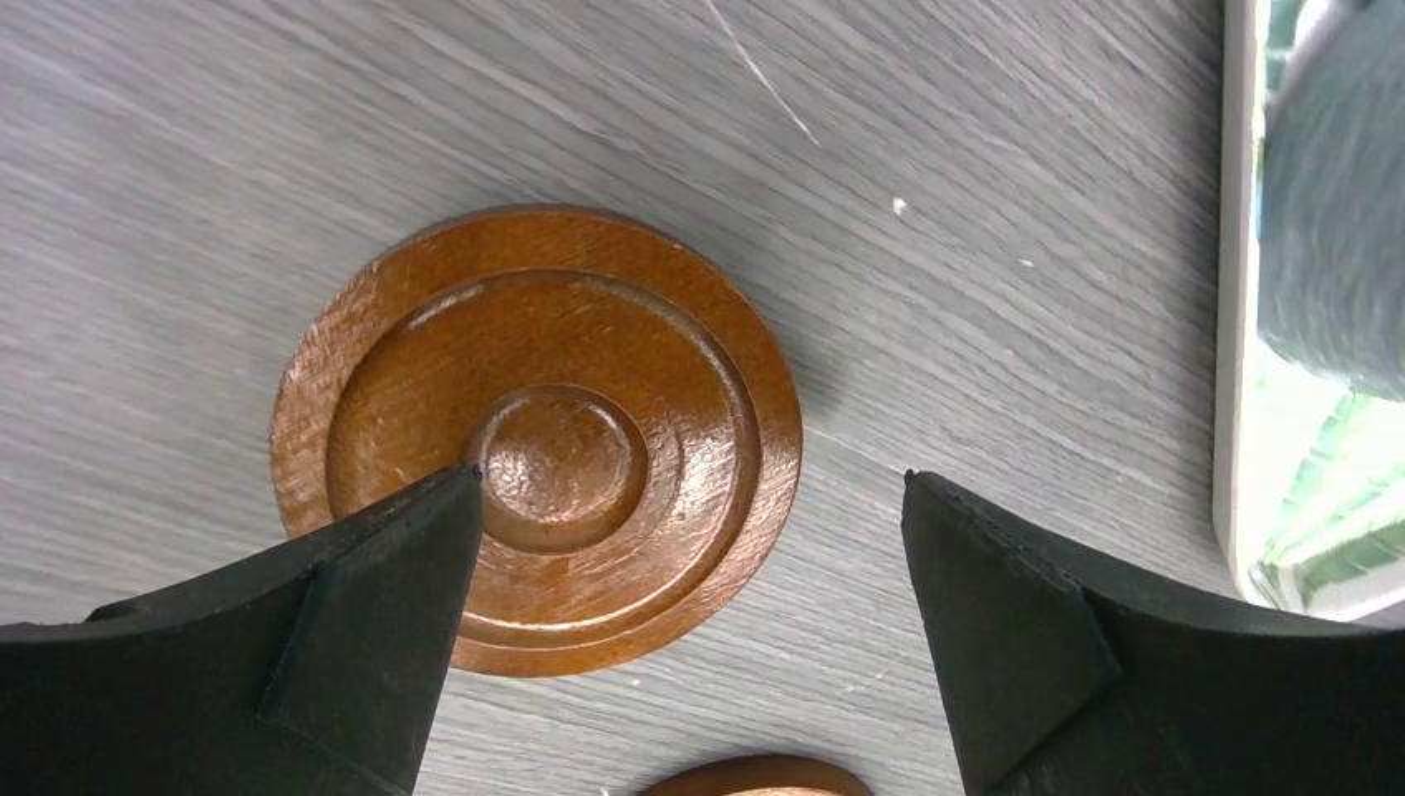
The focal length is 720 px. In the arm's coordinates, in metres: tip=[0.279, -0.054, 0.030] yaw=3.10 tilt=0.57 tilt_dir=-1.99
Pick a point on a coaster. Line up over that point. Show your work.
Coaster: pixel (539, 349)
Going straight down, the gripper lands at: (682, 471)
Offset right in the image ~ -0.028 m
Offset up in the image ~ 0.029 m
Image right, in the arm's axes = (cos(yaw), sin(yaw)) = (cos(3.10), sin(3.10)) = (-0.999, 0.042)
Image up, in the arm's axes = (-sin(yaw), cos(yaw)) = (-0.042, -0.999)
Move = offset right * image right + offset up * image up = -0.028 * (-0.999, 0.042) + 0.029 * (-0.042, -0.999) = (0.027, -0.030) m
New position = tip + move = (0.279, -0.054) + (0.027, -0.030) = (0.306, -0.084) m
Length of the move = sqrt(0.027**2 + (-0.030)**2) = 0.040 m
Lined up already (within 0.02 m)? 0.040 >= 0.02, so no
